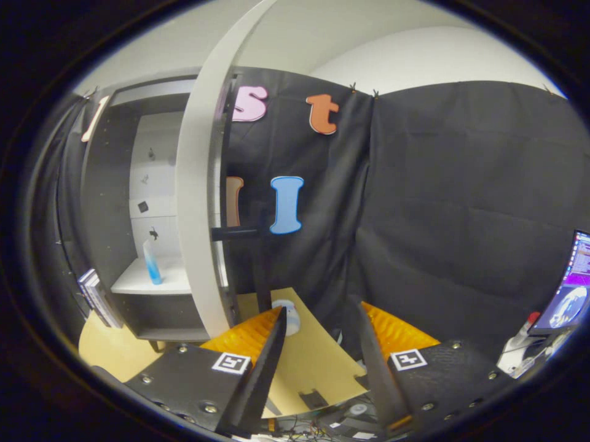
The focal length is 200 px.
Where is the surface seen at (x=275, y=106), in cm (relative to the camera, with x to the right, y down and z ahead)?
(-11.2, -61.2, 79.7)

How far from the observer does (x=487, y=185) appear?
1.332 feet

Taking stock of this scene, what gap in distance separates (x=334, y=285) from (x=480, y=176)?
3.264 feet

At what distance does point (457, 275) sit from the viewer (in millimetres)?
510

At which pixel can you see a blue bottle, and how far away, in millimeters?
[152,263], 441 millimeters

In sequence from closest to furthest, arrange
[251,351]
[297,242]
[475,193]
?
[251,351], [475,193], [297,242]

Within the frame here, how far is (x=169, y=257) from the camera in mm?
626

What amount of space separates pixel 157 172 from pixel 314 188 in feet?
2.316

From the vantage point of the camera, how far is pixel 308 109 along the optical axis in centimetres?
84.1

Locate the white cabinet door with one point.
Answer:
(198, 203)

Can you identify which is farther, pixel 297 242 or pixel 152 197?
pixel 297 242

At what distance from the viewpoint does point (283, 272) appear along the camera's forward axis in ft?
3.323

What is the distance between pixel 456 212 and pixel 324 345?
2.419 ft

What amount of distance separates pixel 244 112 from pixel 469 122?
2.986 feet

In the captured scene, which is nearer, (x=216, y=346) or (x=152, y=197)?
(x=216, y=346)

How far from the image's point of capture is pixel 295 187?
3.008 feet

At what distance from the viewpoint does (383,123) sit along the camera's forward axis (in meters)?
0.753

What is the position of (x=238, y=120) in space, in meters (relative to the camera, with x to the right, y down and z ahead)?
(-0.266, -0.515, 0.778)

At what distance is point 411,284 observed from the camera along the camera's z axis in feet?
2.255
